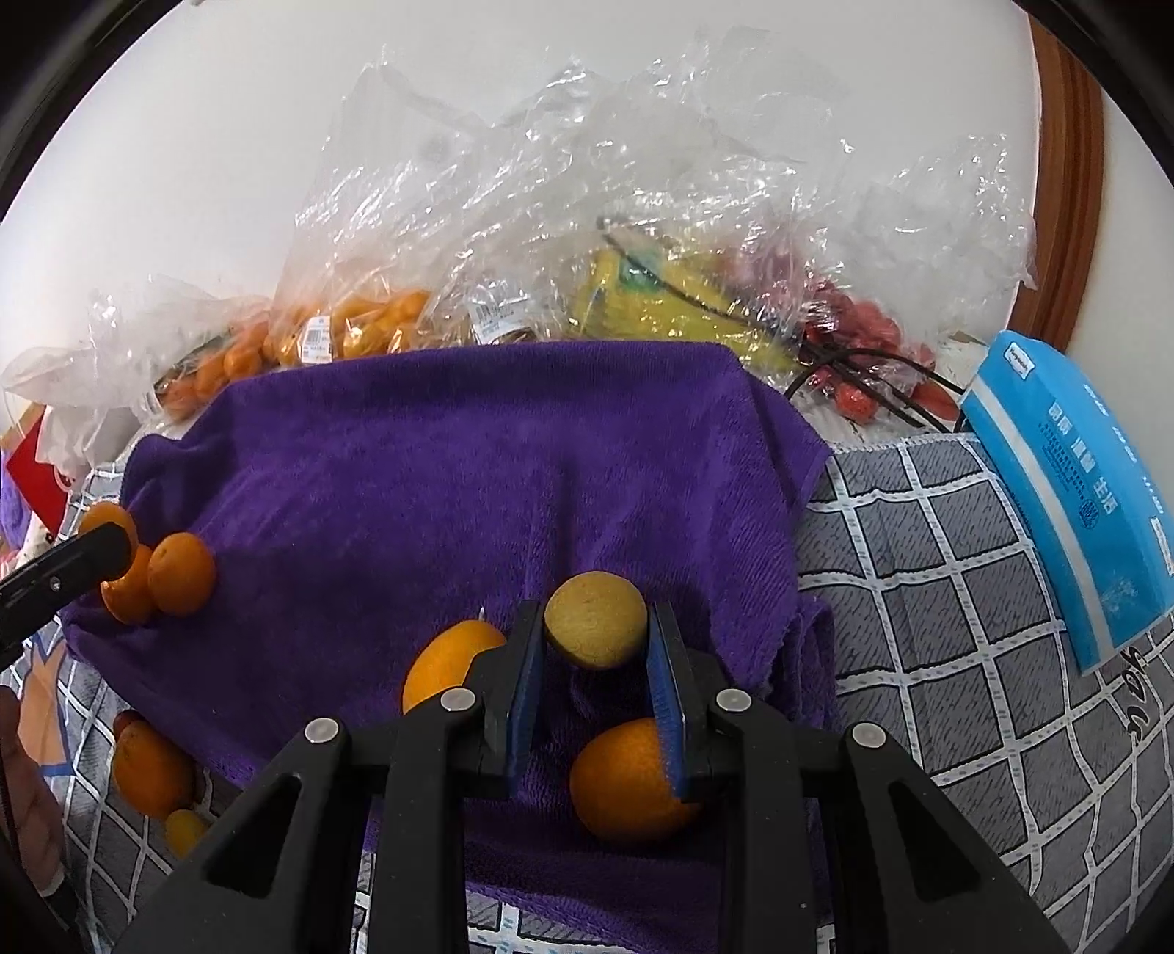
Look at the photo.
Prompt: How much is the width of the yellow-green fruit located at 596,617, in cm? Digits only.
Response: 2.6

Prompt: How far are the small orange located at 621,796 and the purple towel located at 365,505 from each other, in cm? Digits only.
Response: 16.5

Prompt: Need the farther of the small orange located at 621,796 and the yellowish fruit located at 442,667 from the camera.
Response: yellowish fruit

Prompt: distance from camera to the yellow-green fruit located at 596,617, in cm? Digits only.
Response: 10.9

